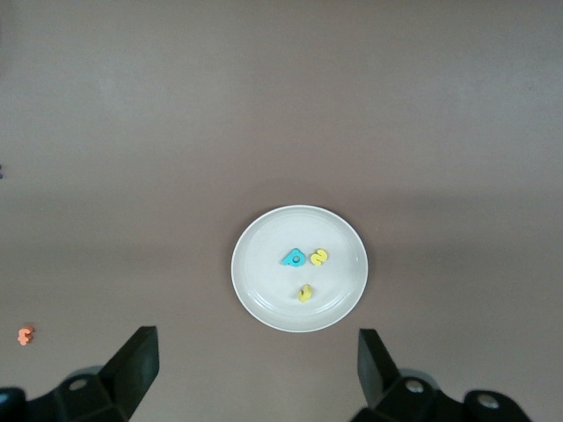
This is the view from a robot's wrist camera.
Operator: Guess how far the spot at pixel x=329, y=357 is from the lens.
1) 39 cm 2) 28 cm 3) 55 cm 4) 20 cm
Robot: 3) 55 cm
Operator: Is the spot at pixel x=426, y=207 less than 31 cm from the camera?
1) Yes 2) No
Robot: 2) No
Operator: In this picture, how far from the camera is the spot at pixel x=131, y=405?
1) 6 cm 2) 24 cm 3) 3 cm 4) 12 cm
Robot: 4) 12 cm
